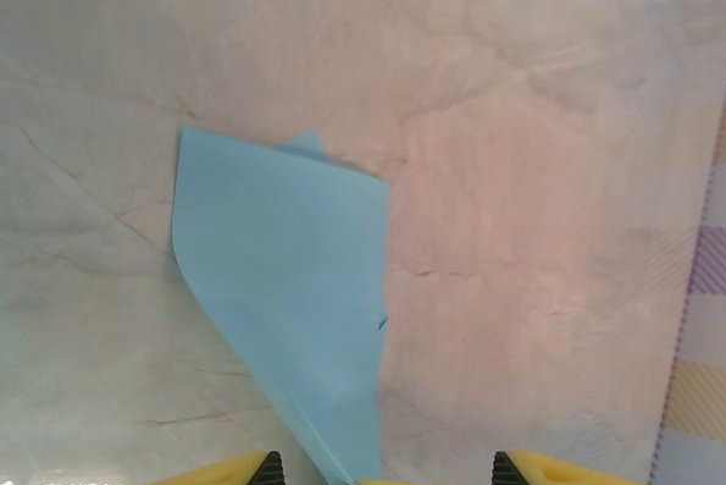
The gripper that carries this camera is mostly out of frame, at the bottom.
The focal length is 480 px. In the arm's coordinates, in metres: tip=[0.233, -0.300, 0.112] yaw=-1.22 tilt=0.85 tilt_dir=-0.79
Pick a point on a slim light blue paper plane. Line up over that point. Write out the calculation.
Slim light blue paper plane: pixel (277, 231)
Where the gripper would land: (180, 375)
Error right in the picture ~ 0.038 m
Error up in the picture ~ 0.047 m
Picture right, in the arm's axes = (cos(yaw), sin(yaw)) = (cos(-1.22), sin(-1.22)) = (0.344, -0.939)
Picture up, in the arm's axes = (-sin(yaw), cos(yaw)) = (0.939, 0.344)
Move = error right * picture right + error up * picture up = 0.038 * (0.344, -0.939) + 0.047 * (0.939, 0.344) = (0.057, -0.020) m
Goal = tip + move = (0.233, -0.300) + (0.057, -0.020) = (0.290, -0.320) m
Length of the move = sqrt(0.057**2 + (-0.020)**2) = 0.060 m
Already lined up (within 0.02 m)? 0.060 >= 0.02, so no
